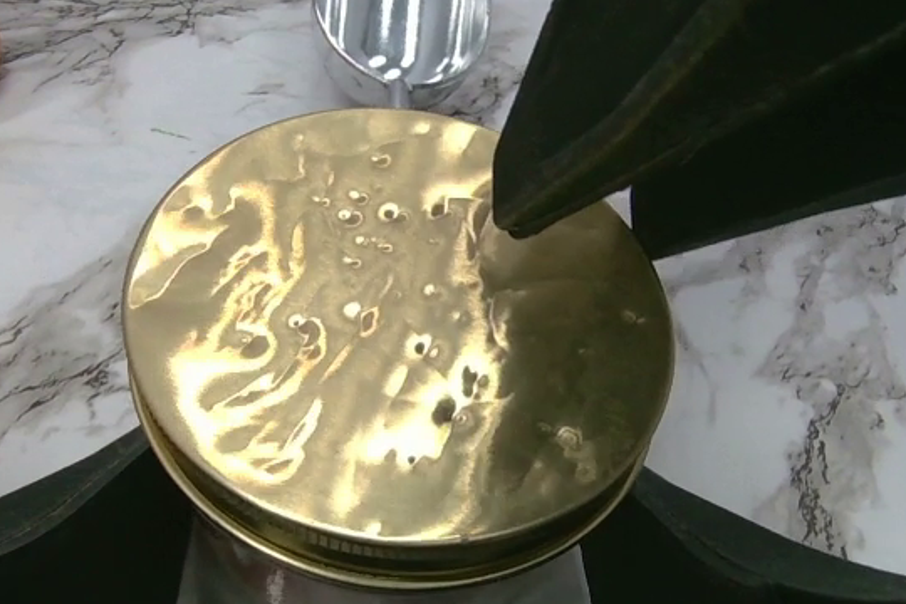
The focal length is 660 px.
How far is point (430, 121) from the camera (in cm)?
11.5
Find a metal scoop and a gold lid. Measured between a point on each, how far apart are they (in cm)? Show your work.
Metal scoop: pixel (400, 19), depth ~ 22.2 cm
Gold lid: pixel (408, 393), depth ~ 8.8 cm
Difference across the image ~ 12.2 cm
Depth difference = 22.2 - 8.8 = 13.4 cm
Distance = sqrt(difference across the image**2 + depth difference**2) = sqrt(12.2**2 + 13.4**2) = 18.1 cm
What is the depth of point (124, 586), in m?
0.098
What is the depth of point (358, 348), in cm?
9.1
